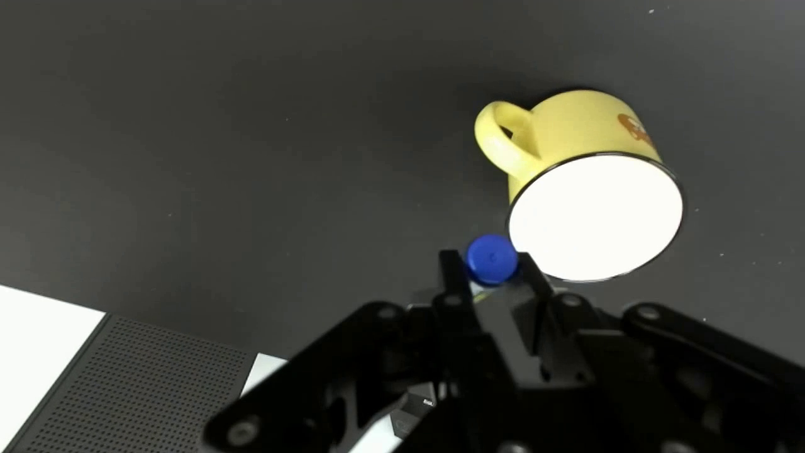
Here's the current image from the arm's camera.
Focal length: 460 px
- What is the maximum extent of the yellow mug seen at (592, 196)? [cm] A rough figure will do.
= 12
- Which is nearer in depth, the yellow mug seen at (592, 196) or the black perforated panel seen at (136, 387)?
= yellow mug
